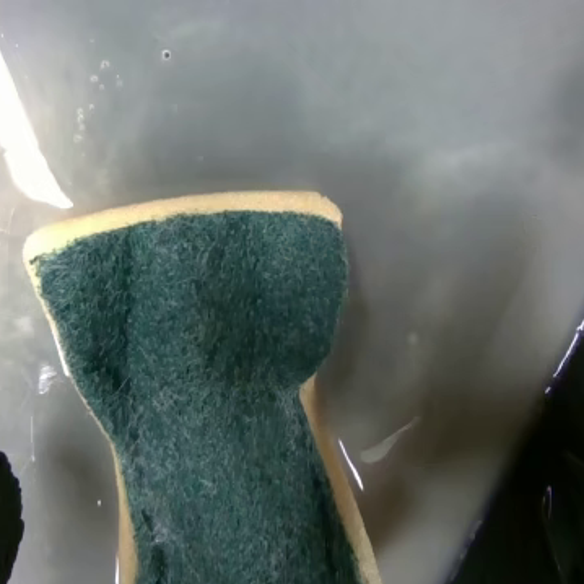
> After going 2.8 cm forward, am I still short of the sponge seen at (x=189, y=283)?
no
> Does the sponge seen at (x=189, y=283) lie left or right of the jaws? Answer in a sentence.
To center on the sponge seen at (x=189, y=283), the arm must translate left.
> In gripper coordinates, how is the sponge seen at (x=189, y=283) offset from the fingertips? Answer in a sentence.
Measured from the fingertips in gripper coordinates, the sponge seen at (x=189, y=283) lies 1.5 cm left, 3.3 cm up and 1.3 cm forward.
